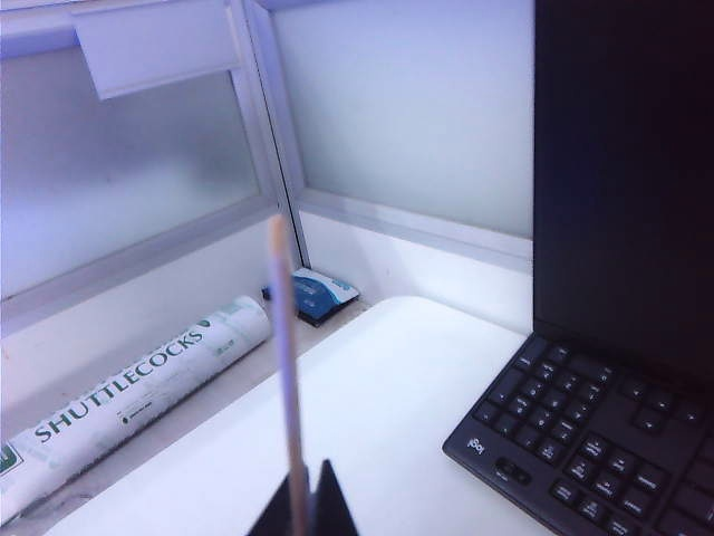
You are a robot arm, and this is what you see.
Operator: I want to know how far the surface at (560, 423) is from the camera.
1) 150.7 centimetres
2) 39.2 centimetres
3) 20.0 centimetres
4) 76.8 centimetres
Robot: 2
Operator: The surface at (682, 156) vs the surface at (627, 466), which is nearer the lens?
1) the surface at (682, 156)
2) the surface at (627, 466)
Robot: 1
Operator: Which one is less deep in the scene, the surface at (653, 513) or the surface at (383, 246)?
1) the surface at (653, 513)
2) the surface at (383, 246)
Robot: 1
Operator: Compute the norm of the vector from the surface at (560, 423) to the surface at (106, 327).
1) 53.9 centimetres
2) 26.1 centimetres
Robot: 1
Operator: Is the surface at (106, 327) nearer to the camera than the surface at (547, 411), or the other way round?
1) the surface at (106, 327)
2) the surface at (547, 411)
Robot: 2
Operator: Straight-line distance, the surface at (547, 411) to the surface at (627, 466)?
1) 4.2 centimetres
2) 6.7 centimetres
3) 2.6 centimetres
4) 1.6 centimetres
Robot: 2
